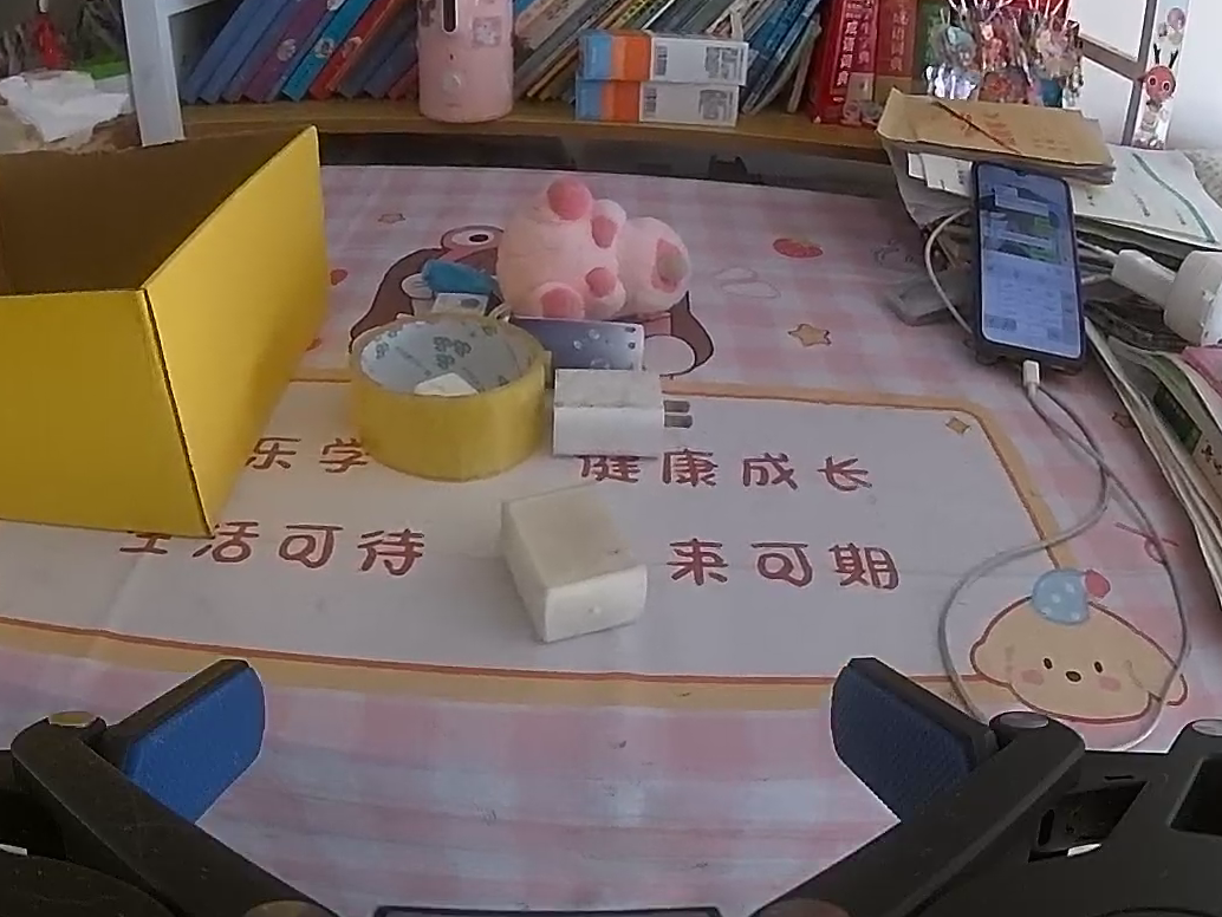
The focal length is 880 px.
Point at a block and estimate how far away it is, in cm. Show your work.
Position in the image: (573, 564)
Edges: (512, 577), (628, 547)
Size in pixels = √((628 - 512)² + (577 - 547)²) = 120 px
Physical size ≈ 4.4 cm
Distance = focal length · physical size / size in pixels = 880 · 4.4 / 120 = 32.3 cm
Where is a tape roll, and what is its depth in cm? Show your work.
Position in the image: (448, 408)
Edges: (350, 393), (547, 393)
Size in pixels = 547 - 350 = 197 px
Physical size ≈ 8.9 cm
Distance = focal length · physical size / size in pixels = 880 · 8.9 / 197 = 39.8 cm
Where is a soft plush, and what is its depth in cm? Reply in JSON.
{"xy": [592, 254], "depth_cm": 46.6}
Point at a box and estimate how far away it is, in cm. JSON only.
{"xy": [19, 404], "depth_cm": 31.9}
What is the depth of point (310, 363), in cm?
47.7
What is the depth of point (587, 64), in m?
0.710
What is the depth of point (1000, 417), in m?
0.443
